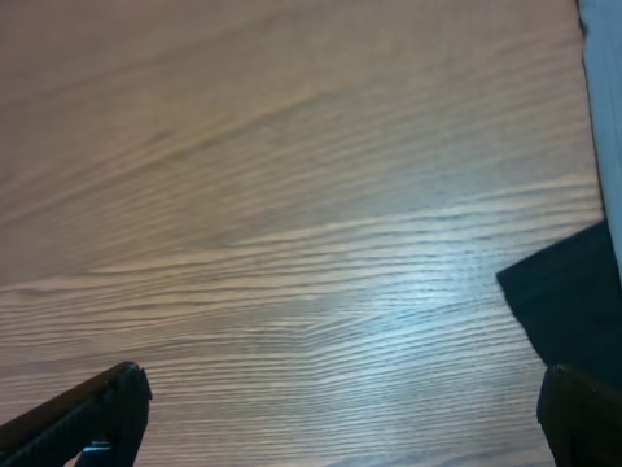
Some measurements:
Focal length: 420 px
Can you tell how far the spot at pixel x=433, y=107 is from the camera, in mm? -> 322 mm or so.
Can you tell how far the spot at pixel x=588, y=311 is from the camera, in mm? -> 243 mm or so.
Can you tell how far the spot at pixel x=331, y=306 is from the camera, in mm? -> 307 mm or so.
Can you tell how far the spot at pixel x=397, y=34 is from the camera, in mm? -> 351 mm or so.
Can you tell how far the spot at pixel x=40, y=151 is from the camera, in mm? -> 450 mm or so.
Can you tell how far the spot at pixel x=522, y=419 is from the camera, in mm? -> 248 mm or so.
